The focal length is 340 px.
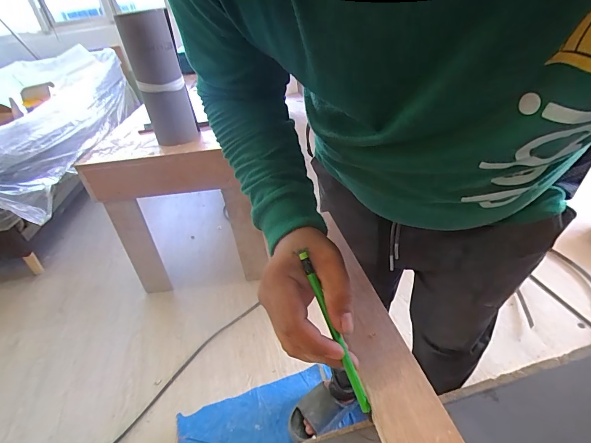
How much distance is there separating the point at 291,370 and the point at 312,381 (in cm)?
7.9

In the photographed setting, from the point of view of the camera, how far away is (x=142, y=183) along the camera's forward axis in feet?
3.909

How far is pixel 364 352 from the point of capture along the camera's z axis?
30.1 cm

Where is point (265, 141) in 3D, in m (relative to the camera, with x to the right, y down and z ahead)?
(-0.035, -0.093, 0.386)

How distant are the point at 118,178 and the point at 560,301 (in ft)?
5.416

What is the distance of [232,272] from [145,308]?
15.89 inches

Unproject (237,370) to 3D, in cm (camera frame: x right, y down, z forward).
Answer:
(-19.9, 51.3, 114.9)

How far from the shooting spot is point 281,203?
13.55 inches

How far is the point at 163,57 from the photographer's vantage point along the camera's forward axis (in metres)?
1.081

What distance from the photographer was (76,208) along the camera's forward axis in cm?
209.5

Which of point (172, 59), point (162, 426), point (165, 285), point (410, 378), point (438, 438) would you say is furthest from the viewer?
point (165, 285)

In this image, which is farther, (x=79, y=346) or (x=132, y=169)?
(x=79, y=346)

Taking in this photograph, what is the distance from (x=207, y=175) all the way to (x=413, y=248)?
0.851m

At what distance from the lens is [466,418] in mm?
266

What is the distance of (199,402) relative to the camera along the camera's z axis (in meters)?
1.074

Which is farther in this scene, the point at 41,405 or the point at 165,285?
the point at 165,285

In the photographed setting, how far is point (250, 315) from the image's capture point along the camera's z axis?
1.338 metres

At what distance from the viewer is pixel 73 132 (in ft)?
7.825

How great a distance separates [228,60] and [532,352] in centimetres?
129.9

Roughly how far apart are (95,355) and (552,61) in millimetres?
1579

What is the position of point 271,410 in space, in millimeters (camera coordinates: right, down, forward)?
(-74, 584, 1036)

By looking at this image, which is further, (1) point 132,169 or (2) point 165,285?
(2) point 165,285

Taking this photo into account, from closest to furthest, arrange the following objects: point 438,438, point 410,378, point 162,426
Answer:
point 438,438, point 410,378, point 162,426
